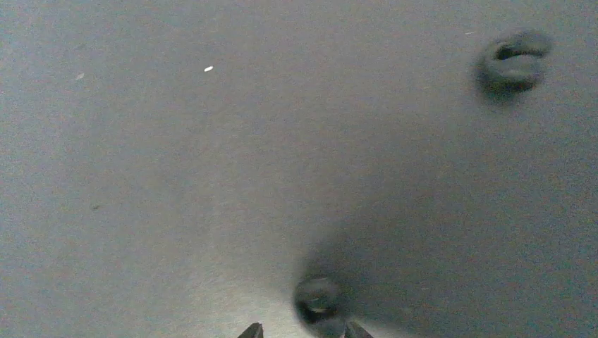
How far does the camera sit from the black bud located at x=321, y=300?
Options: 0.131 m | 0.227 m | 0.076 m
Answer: 0.131 m
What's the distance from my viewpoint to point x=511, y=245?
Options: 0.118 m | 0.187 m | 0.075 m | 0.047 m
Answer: 0.118 m
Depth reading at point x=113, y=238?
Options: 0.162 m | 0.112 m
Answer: 0.162 m
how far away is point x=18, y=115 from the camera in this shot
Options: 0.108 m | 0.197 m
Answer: 0.197 m
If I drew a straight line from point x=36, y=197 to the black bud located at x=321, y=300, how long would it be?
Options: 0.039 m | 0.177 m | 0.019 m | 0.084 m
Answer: 0.177 m
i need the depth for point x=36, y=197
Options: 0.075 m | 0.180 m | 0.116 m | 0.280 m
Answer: 0.180 m
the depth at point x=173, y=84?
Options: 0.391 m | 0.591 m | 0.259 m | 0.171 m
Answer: 0.171 m
